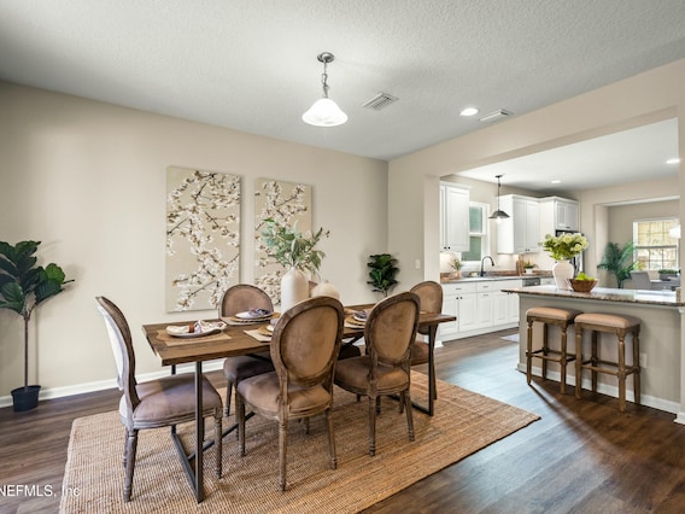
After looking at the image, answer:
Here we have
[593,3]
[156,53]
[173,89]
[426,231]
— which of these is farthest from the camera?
[426,231]

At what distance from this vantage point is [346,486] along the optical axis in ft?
6.66

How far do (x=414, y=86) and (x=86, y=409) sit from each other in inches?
154

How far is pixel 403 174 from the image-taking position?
18.0 ft

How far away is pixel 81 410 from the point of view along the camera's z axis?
3005mm

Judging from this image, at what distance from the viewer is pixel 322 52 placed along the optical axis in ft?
8.88

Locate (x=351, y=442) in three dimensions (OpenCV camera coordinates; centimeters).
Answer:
(6, 125, 252)

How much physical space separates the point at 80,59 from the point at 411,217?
160 inches

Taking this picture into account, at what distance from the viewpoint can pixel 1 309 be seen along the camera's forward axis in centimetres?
305

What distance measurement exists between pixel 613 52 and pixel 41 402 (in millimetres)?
5343

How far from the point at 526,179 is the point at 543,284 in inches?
79.4

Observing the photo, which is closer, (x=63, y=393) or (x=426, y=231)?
(x=63, y=393)

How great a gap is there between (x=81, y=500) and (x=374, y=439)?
161 cm

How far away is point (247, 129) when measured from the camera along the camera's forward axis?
4272 millimetres

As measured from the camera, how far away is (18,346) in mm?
3131

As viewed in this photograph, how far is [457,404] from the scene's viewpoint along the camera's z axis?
3180 mm

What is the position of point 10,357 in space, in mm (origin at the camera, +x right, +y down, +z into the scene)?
(-2837, 859, 3110)

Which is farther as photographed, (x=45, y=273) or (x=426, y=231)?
(x=426, y=231)

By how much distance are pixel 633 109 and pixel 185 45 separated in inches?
139

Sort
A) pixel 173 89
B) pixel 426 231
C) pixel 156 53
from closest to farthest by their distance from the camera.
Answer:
pixel 156 53 → pixel 173 89 → pixel 426 231

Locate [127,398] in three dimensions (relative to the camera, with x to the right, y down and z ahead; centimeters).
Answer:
(-110, 72, 187)

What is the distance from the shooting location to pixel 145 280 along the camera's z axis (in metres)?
3.74
